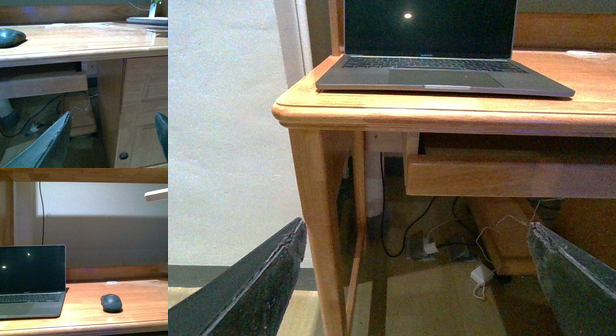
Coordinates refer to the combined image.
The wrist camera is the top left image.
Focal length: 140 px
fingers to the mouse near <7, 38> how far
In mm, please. 331
